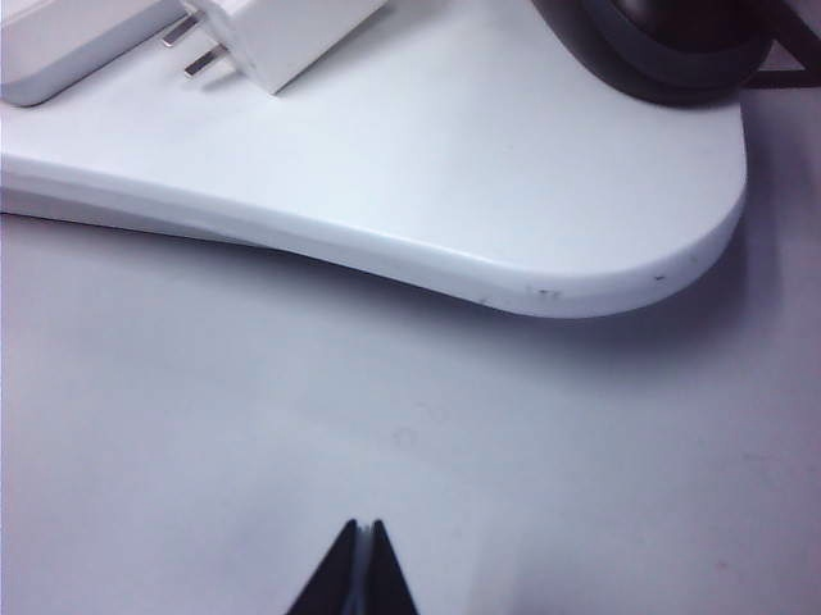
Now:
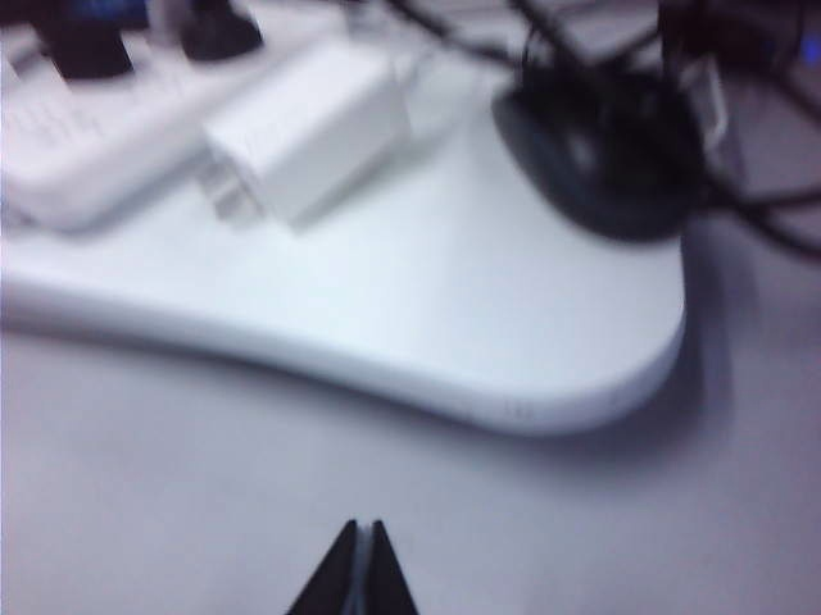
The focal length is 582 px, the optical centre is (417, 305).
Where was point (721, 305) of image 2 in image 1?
[770, 187]
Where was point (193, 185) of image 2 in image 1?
[161, 46]
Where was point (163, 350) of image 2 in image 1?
[142, 243]
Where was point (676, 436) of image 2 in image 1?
[716, 330]
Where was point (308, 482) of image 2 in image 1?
[305, 382]
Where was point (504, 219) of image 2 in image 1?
[527, 78]
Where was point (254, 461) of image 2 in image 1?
[245, 360]
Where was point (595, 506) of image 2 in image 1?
[623, 406]
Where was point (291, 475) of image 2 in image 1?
[286, 375]
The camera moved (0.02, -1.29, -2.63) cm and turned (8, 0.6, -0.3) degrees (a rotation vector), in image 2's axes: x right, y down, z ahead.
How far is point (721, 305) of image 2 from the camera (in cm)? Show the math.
Match in image 1: (770, 187)
Lens distortion: small
Without the rotation = (770, 187) rotated by (-8, -0.6, 0.3) degrees = (756, 272)
Disparity in x = 756 - 721 = 35 px
Pixels from centre = 756 - 417 = 339 px
Depth = (focal length × move right - pixels from centre × move ahead) / disparity = (582 × 0.02 - 339 × (-2.63)) / 35 = (11.64 - (-891.57)) / 35 = 903.21 / 35 = 25.8 cm
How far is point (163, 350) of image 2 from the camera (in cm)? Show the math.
Match in image 1: (142, 243)
Lens distortion: small
Without the rotation = (142, 243) rotated by (-8, -0.6, 0.3) degrees = (136, 323)
Disparity in x = 136 - 163 = -27 px
Pixels from centre = 136 - 417 = -281 px
Depth = (focal length × move right - pixels from centre × move ahead) / disparity = (582 × 0.02 - (-281) × (-2.63)) / (-27) = (11.64 - 739.03) / (-27) = -727.39 / (-27) = 26.9 cm
